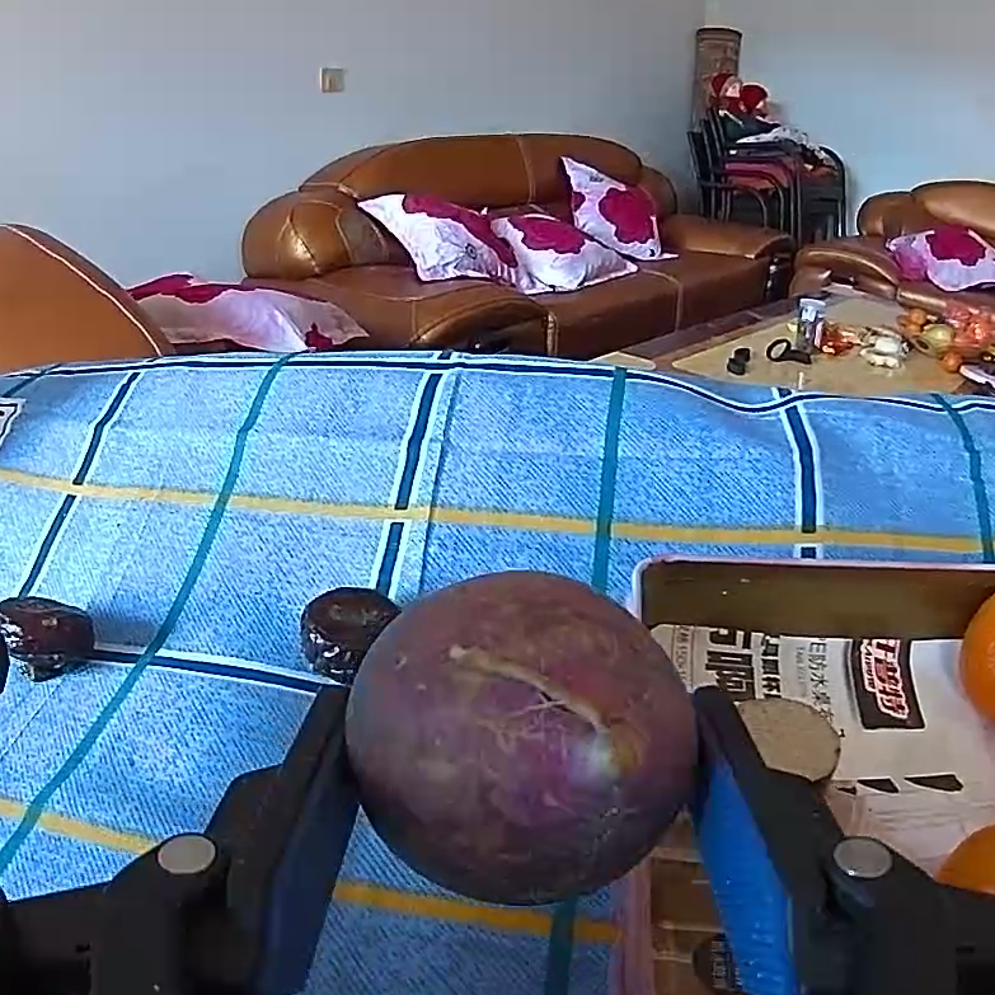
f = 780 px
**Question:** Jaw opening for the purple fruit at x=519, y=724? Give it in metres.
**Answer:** 0.043 metres.

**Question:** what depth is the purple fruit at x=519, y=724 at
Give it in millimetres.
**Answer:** 86 millimetres.

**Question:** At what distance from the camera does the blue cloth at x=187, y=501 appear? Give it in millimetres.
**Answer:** 310 millimetres.

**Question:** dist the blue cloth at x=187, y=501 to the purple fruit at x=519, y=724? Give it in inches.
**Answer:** 10.4 inches.

